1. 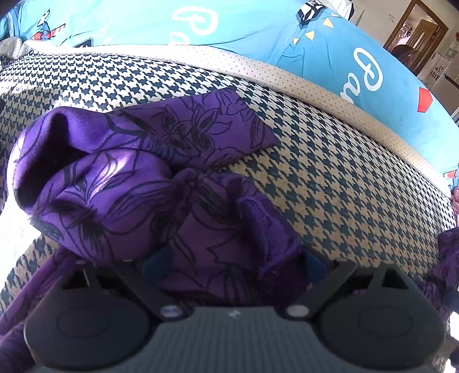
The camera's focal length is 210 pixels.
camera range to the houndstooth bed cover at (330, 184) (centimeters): 24.4
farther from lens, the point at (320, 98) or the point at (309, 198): point at (320, 98)
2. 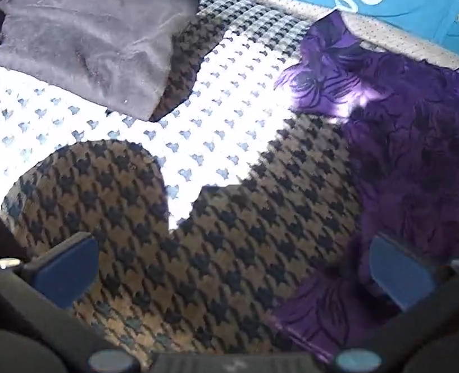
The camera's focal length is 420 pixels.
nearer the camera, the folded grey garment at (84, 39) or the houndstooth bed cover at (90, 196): houndstooth bed cover
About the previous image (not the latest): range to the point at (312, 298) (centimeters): 6.5
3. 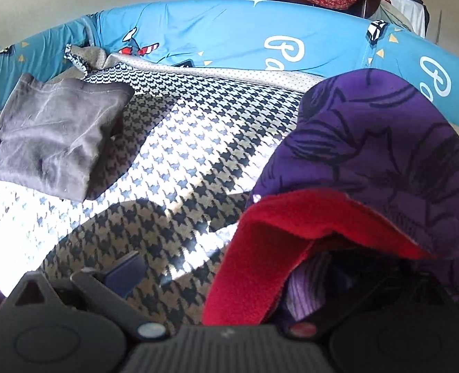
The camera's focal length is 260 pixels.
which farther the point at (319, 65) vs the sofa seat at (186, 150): point at (319, 65)
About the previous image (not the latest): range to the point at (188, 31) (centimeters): 50.7
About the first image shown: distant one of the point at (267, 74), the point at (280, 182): point at (267, 74)
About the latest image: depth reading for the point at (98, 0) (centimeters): 60.1
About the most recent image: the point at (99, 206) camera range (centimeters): 25.7
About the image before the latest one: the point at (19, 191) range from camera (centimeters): 29.3
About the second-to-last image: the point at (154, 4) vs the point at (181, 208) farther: point at (154, 4)
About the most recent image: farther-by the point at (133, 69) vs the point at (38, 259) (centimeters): 36.8
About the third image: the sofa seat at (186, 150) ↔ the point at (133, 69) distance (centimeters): 39.4
